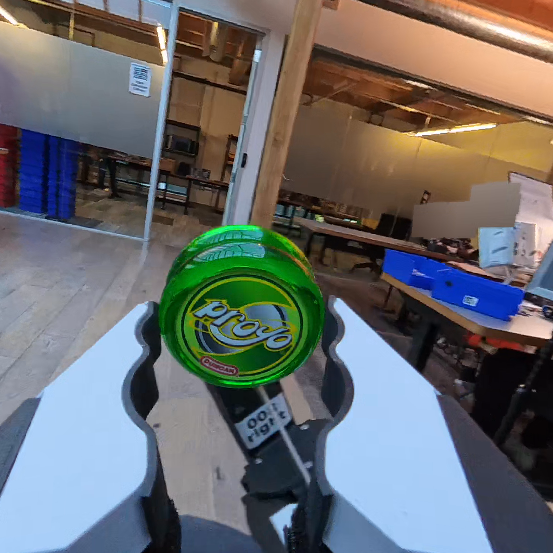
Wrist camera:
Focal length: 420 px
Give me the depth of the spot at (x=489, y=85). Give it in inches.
Close to 213.7in.

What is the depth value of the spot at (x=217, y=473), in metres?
1.318m.

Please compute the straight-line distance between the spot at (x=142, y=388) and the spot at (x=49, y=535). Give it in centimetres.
4.1cm

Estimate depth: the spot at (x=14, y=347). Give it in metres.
It's about 1.805m away.

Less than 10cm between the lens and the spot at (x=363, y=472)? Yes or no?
yes

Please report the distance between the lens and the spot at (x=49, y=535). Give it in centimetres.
It's 5.6cm away.

